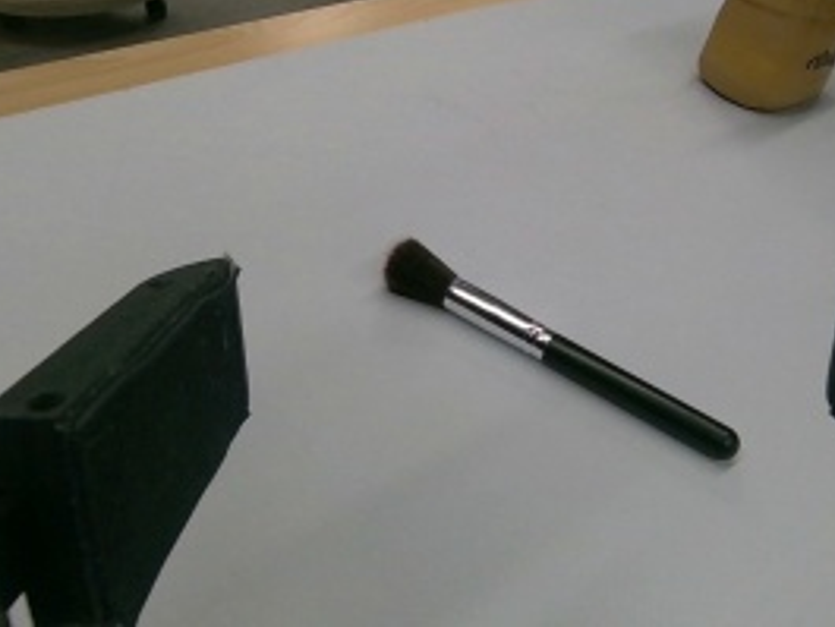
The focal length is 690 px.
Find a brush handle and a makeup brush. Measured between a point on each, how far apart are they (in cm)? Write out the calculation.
Brush handle: pixel (565, 357), depth ≈ 25.4 cm
Makeup brush: pixel (423, 278), depth ≈ 27.6 cm
Offset in the image plane ≈ 6.1 cm
Depth offset = 27.6 - 25.4 = 2.2 cm
Straight-line distance = sqrt(offset in the image plane^2 + depth offset^2) = sqrt(6.1^2 + 2.2^2) = 6.5 cm
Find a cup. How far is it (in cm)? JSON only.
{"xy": [783, 20], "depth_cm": 37.8}
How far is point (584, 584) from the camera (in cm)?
20.2
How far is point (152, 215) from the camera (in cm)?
31.3
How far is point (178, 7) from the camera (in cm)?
183.4
